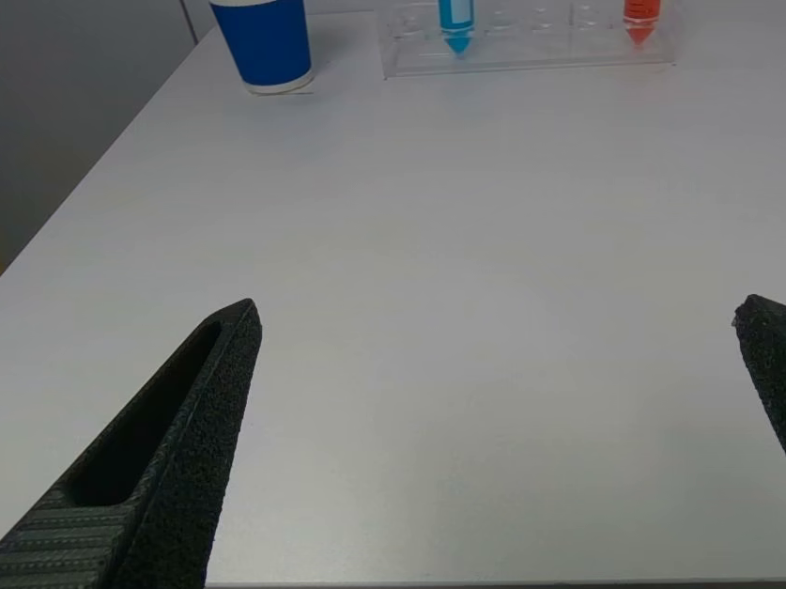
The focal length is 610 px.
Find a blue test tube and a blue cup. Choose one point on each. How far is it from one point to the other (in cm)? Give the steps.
Blue test tube: pixel (453, 34), depth ≈ 50.9 cm
Blue cup: pixel (265, 31), depth ≈ 46.3 cm
Gap across the image ≈ 14.6 cm
Depth gap = 50.9 - 46.3 = 4.6 cm
Total distance = √(gap across the image² + depth gap²) = √(14.6² + 4.6²) = 15.3 cm
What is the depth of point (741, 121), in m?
0.427
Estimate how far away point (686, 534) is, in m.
0.222
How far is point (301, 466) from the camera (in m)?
0.254
